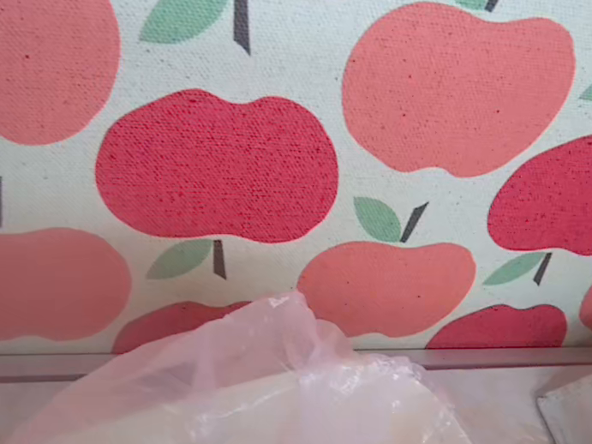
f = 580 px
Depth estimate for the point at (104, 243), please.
roughly 19.4 inches
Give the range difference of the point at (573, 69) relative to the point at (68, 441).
roughly 9.7 inches
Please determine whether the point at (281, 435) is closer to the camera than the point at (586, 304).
yes
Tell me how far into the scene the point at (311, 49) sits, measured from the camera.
roughly 16.5 inches
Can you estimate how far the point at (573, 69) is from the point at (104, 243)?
roughly 15.7 inches
